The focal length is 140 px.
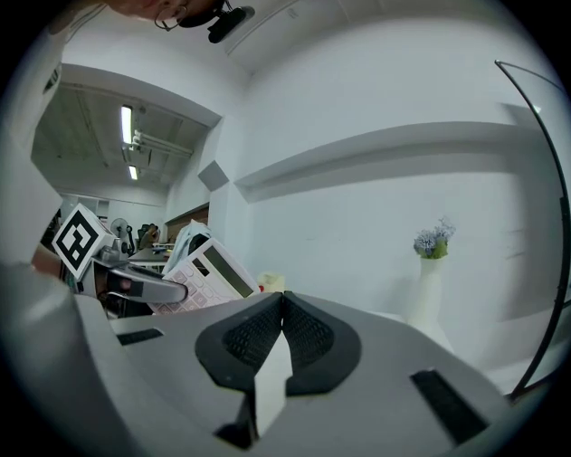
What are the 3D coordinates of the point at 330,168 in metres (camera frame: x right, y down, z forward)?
(0.249, -0.328, 0.693)

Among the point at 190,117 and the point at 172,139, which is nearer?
the point at 190,117

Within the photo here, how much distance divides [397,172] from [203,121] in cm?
161.5

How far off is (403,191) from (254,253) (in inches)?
39.31

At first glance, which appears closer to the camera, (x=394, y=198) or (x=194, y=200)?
(x=394, y=198)

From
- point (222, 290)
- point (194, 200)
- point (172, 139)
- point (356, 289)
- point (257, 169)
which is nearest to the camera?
point (222, 290)

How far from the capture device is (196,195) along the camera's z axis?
171.0 cm

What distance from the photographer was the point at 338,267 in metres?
0.64

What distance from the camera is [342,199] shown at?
65.1cm

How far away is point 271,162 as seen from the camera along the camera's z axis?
0.76 meters

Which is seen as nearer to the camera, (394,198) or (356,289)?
(394,198)

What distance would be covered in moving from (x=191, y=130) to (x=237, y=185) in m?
2.45

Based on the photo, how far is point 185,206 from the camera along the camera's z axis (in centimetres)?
206.6

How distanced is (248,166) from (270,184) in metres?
0.20

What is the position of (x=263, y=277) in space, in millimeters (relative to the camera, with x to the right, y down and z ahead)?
(-107, 241, 649)

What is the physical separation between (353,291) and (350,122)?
78.1 cm

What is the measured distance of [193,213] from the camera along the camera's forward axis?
2083mm

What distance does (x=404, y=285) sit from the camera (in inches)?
17.53

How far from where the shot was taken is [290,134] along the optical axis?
0.68 meters

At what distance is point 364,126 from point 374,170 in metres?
0.21

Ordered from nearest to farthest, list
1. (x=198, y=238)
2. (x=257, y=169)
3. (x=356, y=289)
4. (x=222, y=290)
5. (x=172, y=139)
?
(x=222, y=290) < (x=356, y=289) < (x=198, y=238) < (x=257, y=169) < (x=172, y=139)

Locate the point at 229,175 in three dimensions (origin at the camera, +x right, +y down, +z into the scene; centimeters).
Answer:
(-44.0, -41.7, 98.6)

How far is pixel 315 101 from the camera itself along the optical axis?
59.1cm
